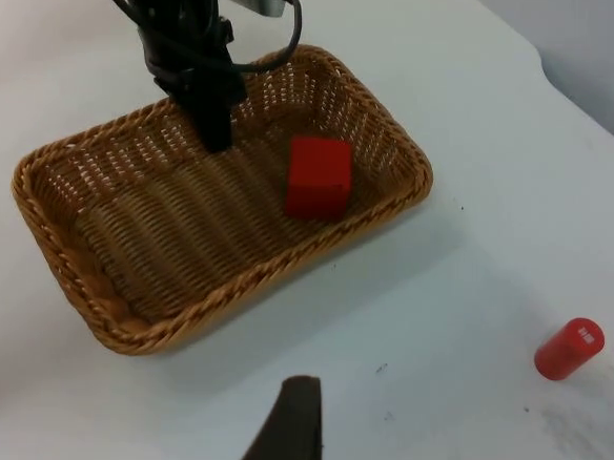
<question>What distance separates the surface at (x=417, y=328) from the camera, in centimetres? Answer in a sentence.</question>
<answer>The z-distance from the camera to the surface at (x=417, y=328) is 51.3 cm.</answer>
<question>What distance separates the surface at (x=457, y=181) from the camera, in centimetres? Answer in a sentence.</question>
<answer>The z-distance from the camera to the surface at (x=457, y=181) is 59.8 cm.</answer>
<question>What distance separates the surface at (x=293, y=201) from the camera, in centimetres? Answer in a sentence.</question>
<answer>The z-distance from the camera to the surface at (x=293, y=201) is 52.0 cm.</answer>
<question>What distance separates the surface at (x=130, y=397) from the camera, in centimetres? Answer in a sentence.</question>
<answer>The z-distance from the camera to the surface at (x=130, y=397) is 46.4 cm.</answer>
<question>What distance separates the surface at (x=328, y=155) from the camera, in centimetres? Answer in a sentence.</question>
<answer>The z-distance from the camera to the surface at (x=328, y=155) is 51.4 cm.</answer>
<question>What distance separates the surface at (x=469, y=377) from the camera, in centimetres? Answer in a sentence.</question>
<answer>The z-distance from the camera to the surface at (x=469, y=377) is 49.4 cm.</answer>
